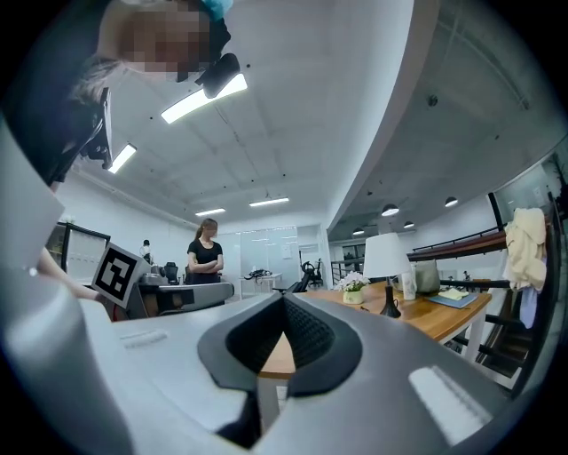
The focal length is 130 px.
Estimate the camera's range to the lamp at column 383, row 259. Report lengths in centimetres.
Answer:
43.9 centimetres, roughly.
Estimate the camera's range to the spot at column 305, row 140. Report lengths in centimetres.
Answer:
278.3 centimetres, roughly.
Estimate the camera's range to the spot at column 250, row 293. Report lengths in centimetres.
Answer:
365.7 centimetres, roughly.
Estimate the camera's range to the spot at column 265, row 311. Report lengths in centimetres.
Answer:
8.4 centimetres, roughly.
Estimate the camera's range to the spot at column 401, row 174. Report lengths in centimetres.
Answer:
296.5 centimetres, roughly.
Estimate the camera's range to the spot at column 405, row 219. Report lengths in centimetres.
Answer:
491.2 centimetres, roughly.
